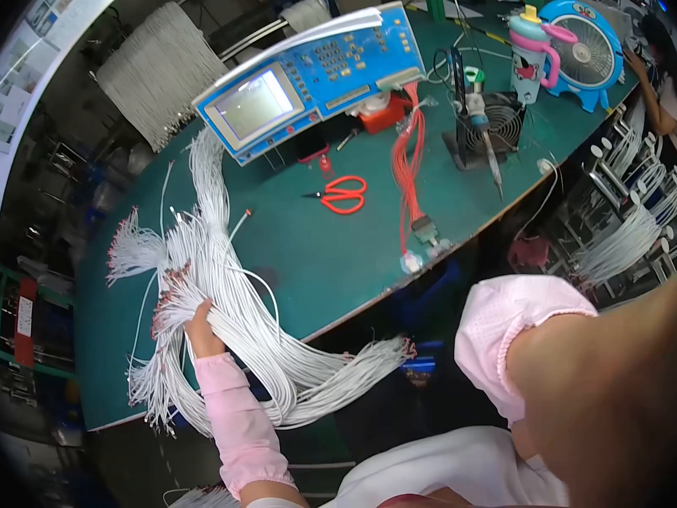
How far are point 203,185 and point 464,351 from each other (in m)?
0.643

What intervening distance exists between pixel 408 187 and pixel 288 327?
31.2 centimetres

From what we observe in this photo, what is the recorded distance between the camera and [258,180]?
57.9 centimetres

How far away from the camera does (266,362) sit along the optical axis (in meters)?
0.374

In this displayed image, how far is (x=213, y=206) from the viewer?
0.539 m

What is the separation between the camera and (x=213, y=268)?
0.473 meters

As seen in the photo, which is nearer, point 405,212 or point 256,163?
point 405,212

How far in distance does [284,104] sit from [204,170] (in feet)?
1.045

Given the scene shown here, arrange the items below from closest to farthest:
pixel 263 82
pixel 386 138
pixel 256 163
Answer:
1. pixel 263 82
2. pixel 386 138
3. pixel 256 163

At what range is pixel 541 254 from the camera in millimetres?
880

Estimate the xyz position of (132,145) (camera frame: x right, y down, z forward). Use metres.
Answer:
(-2.165, -1.101, 1.892)

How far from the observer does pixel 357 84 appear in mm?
403

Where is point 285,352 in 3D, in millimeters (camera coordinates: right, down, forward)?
(-84, 158, 389)

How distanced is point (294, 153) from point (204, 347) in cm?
43.7

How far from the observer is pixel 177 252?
1.801 ft

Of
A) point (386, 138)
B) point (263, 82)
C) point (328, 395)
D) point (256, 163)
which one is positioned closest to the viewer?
point (263, 82)

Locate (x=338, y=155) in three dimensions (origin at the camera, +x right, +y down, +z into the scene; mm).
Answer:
(0, -207, 520)

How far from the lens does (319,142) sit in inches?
21.04

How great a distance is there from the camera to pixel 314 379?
41.9 centimetres

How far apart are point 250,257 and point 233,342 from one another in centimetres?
17.6

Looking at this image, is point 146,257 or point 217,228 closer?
point 217,228

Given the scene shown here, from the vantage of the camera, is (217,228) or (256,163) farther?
(256,163)

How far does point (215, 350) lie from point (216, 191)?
37.2 cm
